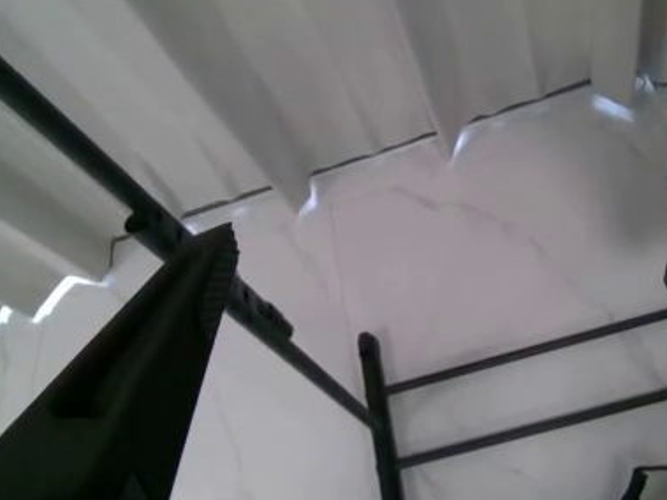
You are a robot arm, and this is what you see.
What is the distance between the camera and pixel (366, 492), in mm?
About 1042mm.
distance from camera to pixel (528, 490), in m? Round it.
Looks like 0.94m.
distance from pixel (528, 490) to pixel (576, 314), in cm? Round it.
Estimated: 34cm.
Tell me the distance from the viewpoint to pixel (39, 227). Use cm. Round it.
Estimated at 137cm.
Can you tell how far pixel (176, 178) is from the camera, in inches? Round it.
Around 54in.
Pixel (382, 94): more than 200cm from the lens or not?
no
